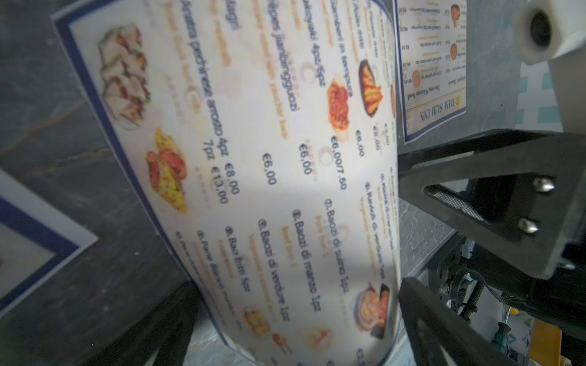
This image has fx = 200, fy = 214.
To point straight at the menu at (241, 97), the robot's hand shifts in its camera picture up.
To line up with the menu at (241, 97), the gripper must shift left.
